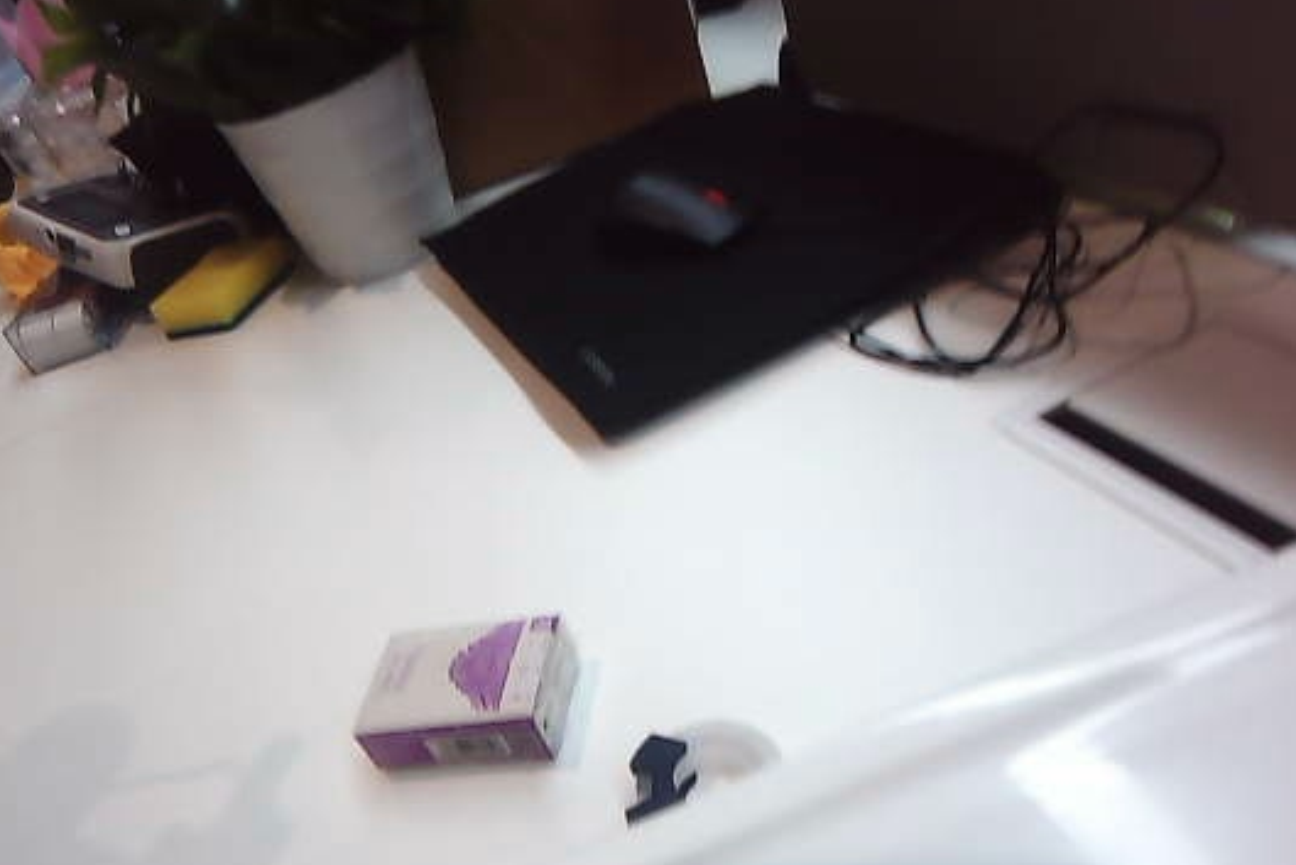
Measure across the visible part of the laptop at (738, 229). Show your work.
Physical size ≈ 30.9 cm
Opposite edges: (492, 351), (938, 131)
Size in pixels = √((938 − 492)² + (351 − 131)²) = 497 px
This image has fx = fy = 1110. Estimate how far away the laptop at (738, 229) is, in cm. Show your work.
Depth = focal length × physical size ÷ size in pixels = 1110 × 30.9 ÷ 497 = 69.0 cm
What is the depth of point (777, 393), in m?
0.564
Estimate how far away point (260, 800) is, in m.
0.448
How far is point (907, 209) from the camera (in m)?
0.627
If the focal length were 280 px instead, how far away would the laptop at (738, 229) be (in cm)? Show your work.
Depth = focal length × physical size ÷ size in pixels = 280 × 30.9 ÷ 497 = 17.4 cm
